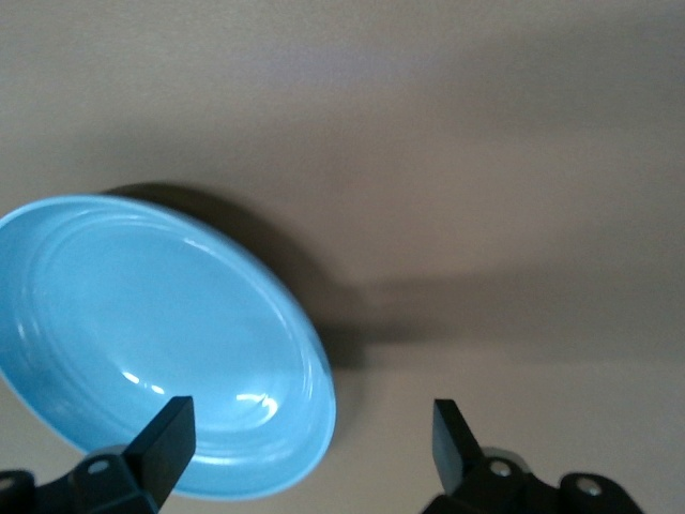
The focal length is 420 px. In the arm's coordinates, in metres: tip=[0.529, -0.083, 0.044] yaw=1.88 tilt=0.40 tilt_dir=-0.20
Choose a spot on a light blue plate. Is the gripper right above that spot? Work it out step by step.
Light blue plate: at (134, 307)
Going straight down, the gripper lands at: (332, 366)
Gap right in the picture: about -0.113 m
Gap up in the picture: about 0.006 m
Picture right, in the arm's axes = (cos(yaw), sin(yaw)) = (cos(1.88), sin(1.88)) = (-0.304, 0.953)
Picture up, in the arm's axes = (-sin(yaw), cos(yaw)) = (-0.953, -0.304)
Move = gap right * picture right + gap up * picture up = -0.113 * (-0.304, 0.953) + 0.006 * (-0.953, -0.304) = (0.029, -0.110) m
Goal = tip + move = (0.529, -0.083) + (0.029, -0.110) = (0.558, -0.193) m
Length of the move = sqrt(0.029^2 + (-0.110)^2) = 0.114 m
Lined up (within 0.02 m)? 0.114 >= 0.02, so no
